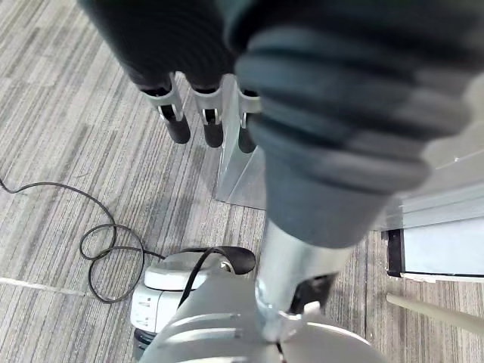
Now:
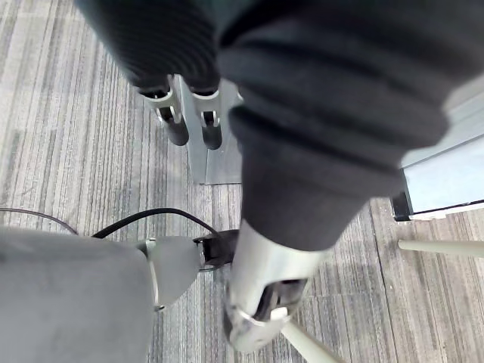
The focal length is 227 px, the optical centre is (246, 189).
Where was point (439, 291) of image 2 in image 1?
[416, 350]
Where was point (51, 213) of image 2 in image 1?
[96, 197]
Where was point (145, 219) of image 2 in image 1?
[169, 221]
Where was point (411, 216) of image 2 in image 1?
[402, 274]
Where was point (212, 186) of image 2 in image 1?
[231, 205]
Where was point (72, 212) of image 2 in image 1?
[114, 201]
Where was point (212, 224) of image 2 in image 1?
[223, 238]
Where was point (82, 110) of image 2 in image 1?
[141, 120]
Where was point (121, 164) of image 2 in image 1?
[161, 170]
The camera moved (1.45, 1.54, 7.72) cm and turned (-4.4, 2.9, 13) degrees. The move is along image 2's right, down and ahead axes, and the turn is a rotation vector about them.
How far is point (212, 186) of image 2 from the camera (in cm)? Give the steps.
Match in image 1: (231, 205)
Lens distortion: small
Corrected for the turn = (231, 205) rotated by (4.4, -2.9, -13) degrees = (222, 192)
Parallax in x = 222 - 212 = 10 px
Pixels from centre = 222 - 246 = -24 px
Depth = (focal length * move right - pixels from centre * move ahead) / parallax = (227 * 1.45 - (-24) * 7.72) / 10 = (329.15 - (-185.28)) / 10 = 514.43 / 10 = 51.4 cm
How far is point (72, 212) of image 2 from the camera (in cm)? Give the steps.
Match in image 1: (114, 201)
Lens distortion: small
Corrected for the turn = (114, 201) rotated by (4.4, -2.9, -13) degrees = (103, 215)
Parallax in x = 103 - 72 = 31 px
Pixels from centre = 103 - 246 = -143 px
Depth = (focal length * move right - pixels from centre * move ahead) / parallax = (227 * 1.45 - (-143) * 7.72) / 31 = (329.15 - (-1103.96)) / 31 = 1433.11 / 31 = 46.2 cm
